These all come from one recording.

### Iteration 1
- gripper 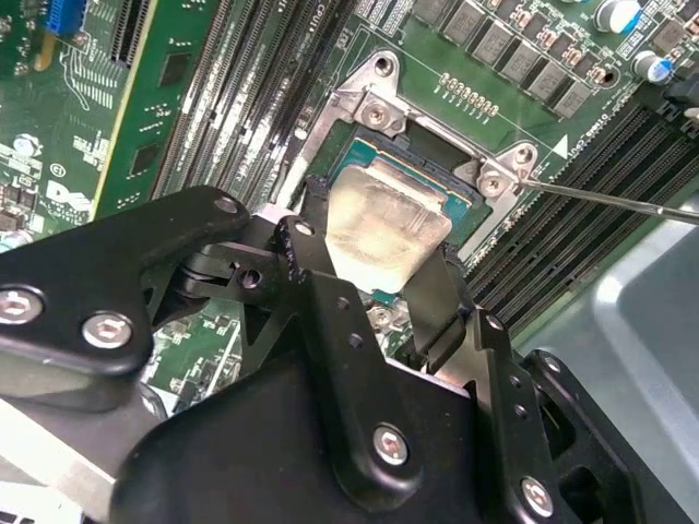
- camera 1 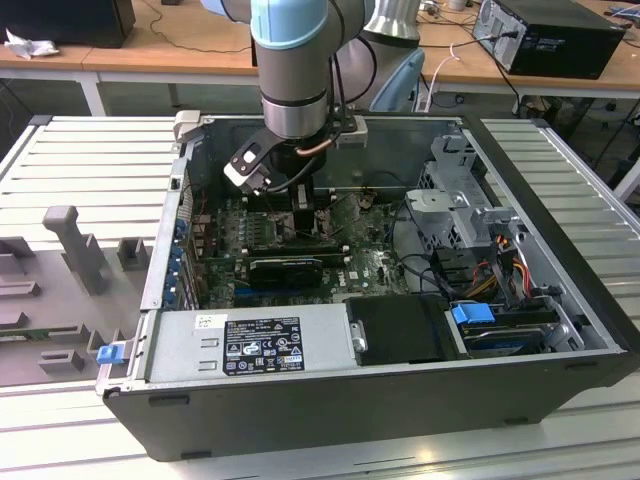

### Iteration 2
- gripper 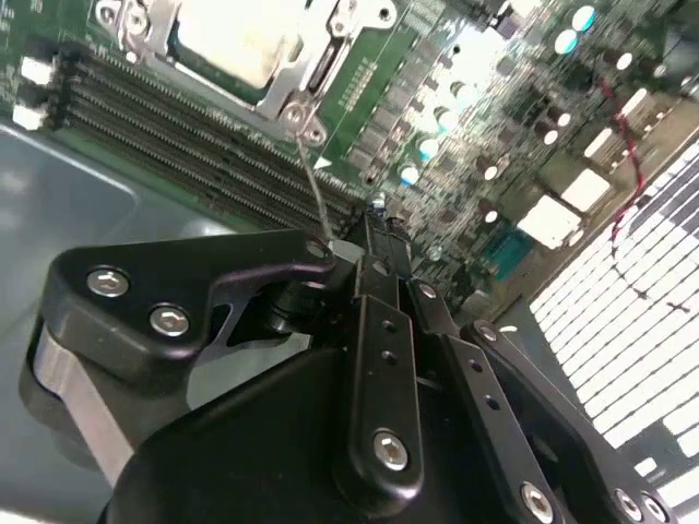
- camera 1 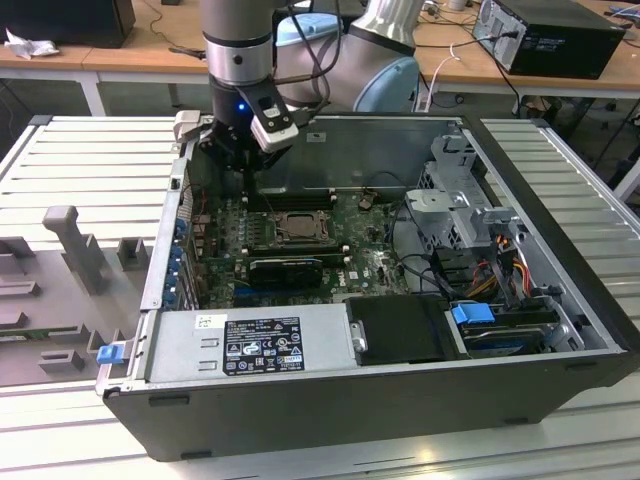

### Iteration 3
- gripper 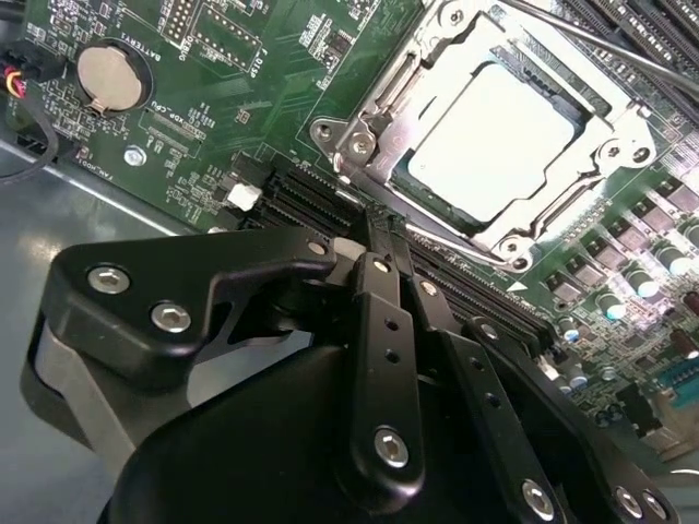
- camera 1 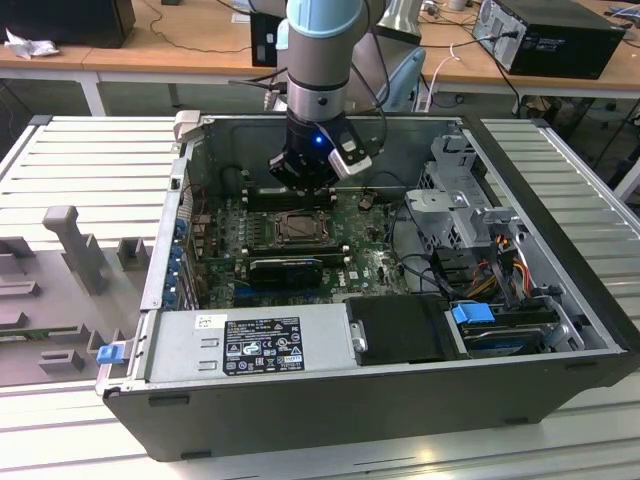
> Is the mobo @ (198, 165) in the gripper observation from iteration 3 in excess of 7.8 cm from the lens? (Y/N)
Y
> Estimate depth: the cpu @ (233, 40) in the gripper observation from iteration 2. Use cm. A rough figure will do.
~17 cm
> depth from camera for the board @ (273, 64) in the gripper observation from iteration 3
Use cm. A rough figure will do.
~14 cm
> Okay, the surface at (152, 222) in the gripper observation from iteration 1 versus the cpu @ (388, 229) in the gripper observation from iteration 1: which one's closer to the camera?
the surface at (152, 222) in the gripper observation from iteration 1
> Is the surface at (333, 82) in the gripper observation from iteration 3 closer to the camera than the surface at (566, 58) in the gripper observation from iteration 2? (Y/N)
Y
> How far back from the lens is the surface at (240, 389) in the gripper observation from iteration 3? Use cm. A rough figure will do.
~7 cm
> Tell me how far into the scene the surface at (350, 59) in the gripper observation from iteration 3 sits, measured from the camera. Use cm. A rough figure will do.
~14 cm
